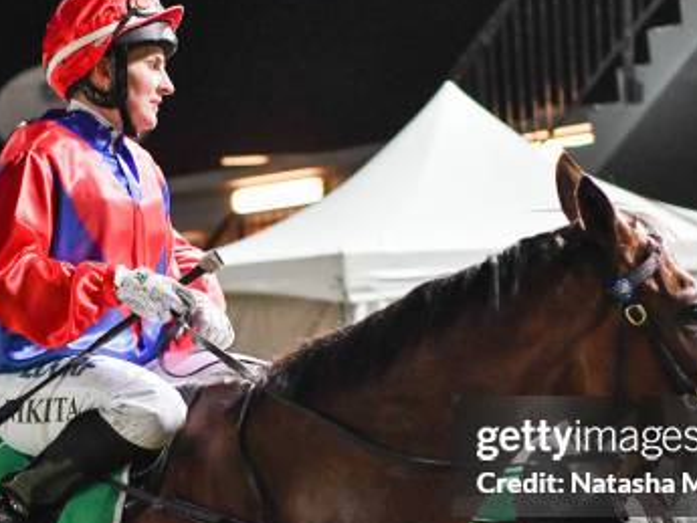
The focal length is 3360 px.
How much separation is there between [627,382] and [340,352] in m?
0.88

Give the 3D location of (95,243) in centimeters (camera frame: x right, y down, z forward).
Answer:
(-62, -4, 831)

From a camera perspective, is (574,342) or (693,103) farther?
(693,103)

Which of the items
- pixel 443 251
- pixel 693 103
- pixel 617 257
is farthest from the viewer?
pixel 693 103

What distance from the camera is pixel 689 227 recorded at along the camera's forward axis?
62.7ft

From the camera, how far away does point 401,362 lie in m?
7.51

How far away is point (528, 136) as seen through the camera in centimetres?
2571

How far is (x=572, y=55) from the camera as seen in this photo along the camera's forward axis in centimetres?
2574

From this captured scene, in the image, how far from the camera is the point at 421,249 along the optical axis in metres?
17.9

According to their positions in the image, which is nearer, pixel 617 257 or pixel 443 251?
pixel 617 257

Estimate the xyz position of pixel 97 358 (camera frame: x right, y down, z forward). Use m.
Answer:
(-0.61, 0.24, 8.24)

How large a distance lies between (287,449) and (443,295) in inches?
22.1

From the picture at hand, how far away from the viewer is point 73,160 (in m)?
8.31

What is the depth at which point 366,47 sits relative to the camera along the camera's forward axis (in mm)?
34512

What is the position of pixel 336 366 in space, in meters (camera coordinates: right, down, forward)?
(-0.03, 0.24, 7.72)

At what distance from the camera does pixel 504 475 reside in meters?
7.37

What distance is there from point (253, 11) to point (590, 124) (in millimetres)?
12730

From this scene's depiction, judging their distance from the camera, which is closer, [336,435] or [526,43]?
[336,435]

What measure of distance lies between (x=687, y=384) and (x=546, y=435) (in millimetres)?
403

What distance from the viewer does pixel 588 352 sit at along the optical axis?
718 centimetres

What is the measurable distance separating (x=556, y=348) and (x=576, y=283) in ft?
0.52

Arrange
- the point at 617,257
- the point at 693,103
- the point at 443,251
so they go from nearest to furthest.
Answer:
the point at 617,257 < the point at 443,251 < the point at 693,103

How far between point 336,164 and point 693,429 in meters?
20.9
